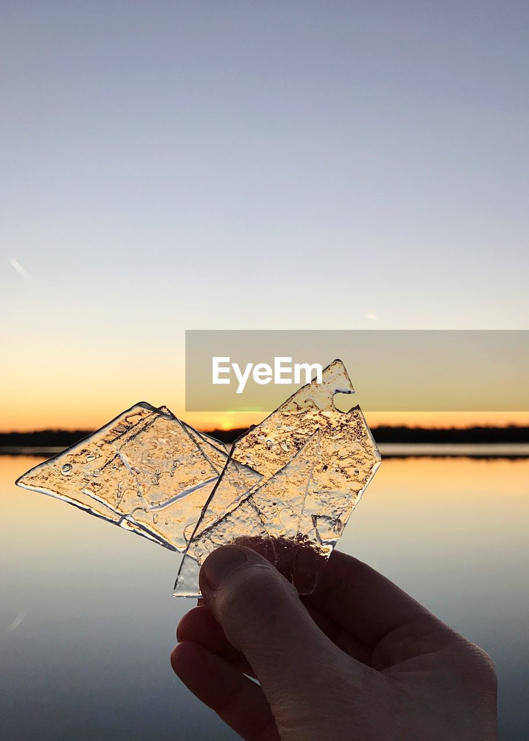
Find the depth of the ice shard @ (224, 487). I need it in centimeters.
Answer:
22.9 centimetres from the camera.
Pixel (47, 483) is how far from the camera? I need it in centimeters.
Answer:
The depth is 22.4 centimetres.
what depth is pixel (291, 450) at
I need it in centimeters.
Answer:
It's roughly 23.6 centimetres from the lens.
50 centimetres — is pixel (194, 496) closer than that to the camera?
Answer:
yes
